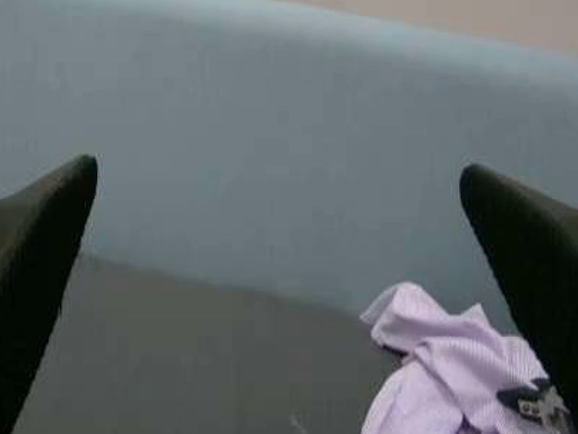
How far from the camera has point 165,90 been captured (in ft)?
2.35

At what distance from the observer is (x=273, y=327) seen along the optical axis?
27.28 inches

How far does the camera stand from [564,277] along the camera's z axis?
0.10 metres

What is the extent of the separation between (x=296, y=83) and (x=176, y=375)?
1.205 feet

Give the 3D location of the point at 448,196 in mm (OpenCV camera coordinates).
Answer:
(249, -25, 763)

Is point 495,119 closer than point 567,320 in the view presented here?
No

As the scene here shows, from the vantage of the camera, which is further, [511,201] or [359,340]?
[359,340]

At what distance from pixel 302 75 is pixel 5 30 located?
0.47m

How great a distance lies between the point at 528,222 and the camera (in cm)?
10.7

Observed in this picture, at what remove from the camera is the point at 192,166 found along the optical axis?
2.489ft

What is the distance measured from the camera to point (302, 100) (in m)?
0.73

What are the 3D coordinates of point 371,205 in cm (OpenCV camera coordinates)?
(13.1, -1.5, 77.4)

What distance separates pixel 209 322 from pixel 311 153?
0.26 m

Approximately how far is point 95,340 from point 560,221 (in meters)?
0.58

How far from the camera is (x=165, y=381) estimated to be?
549mm

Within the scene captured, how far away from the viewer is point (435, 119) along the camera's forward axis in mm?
736

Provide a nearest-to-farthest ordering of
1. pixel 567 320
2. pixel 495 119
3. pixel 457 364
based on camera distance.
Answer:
pixel 567 320 < pixel 457 364 < pixel 495 119
